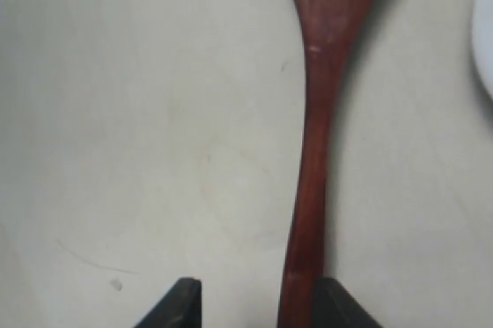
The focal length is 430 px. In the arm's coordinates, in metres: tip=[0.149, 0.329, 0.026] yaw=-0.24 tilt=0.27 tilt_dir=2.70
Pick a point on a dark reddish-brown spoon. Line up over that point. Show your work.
Dark reddish-brown spoon: at (330, 22)
Going straight down, the gripper lands at: (279, 265)
Gap right in the picture ≈ 0.012 m
Gap up in the picture ≈ 0.076 m
Picture right, in the arm's axes = (cos(yaw), sin(yaw)) = (cos(-0.24), sin(-0.24)) = (0.971, -0.238)
Picture up, in the arm's axes = (-sin(yaw), cos(yaw)) = (0.238, 0.971)
Move = gap right · picture right + gap up · picture up = 0.012 · (0.971, -0.238) + 0.076 · (0.238, 0.971) = (0.030, 0.071) m
New position = tip + move = (0.149, 0.329) + (0.030, 0.071) = (0.179, 0.400) m
Length of the move = √(0.030² + 0.071²) = 0.077 m
Already lined up (within 0.02 m)? 0.077 ≥ 0.02, so no
